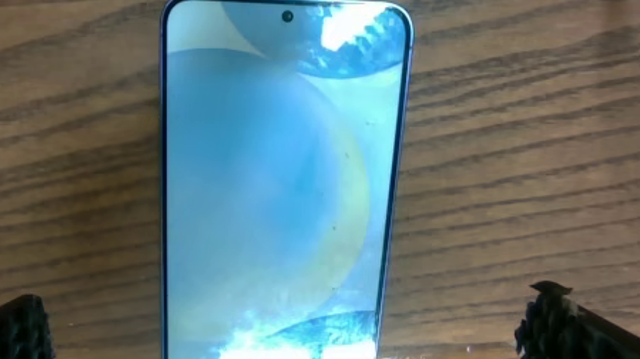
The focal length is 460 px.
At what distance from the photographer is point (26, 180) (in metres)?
0.15

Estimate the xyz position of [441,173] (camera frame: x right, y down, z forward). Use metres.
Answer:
(0.041, -0.002, 0.162)

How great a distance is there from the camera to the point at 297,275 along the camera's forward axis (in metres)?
0.16

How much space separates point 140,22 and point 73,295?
9.8 cm

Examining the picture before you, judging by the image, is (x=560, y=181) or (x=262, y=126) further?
(x=560, y=181)

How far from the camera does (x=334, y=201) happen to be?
0.15 metres

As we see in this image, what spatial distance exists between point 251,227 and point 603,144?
123mm

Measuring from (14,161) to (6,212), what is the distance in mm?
19

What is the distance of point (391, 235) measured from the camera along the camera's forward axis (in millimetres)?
166

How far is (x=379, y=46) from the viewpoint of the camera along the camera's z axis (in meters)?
0.14

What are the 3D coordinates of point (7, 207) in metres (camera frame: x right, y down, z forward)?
(-0.106, 0.010, 0.147)

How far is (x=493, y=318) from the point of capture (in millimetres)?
180

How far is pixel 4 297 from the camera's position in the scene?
0.16 metres

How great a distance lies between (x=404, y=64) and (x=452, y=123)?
0.03m

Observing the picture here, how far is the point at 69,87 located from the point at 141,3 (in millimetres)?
36

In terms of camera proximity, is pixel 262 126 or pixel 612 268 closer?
pixel 262 126

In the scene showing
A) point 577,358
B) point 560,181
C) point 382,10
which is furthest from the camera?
point 560,181

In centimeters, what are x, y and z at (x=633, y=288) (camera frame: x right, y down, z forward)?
(11.5, 4.0, 18.3)

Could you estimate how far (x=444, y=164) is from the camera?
161mm

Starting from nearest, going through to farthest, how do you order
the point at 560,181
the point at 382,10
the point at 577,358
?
1. the point at 577,358
2. the point at 382,10
3. the point at 560,181

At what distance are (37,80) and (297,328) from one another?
0.12 m

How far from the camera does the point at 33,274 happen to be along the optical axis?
0.15 meters
